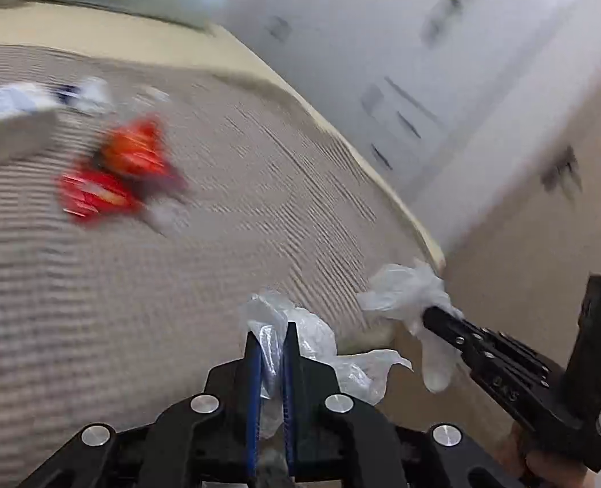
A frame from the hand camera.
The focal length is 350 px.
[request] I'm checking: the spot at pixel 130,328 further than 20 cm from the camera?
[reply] yes
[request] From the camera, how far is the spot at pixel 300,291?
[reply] It's about 48.0 cm away.
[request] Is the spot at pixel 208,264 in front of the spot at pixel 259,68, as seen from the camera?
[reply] yes
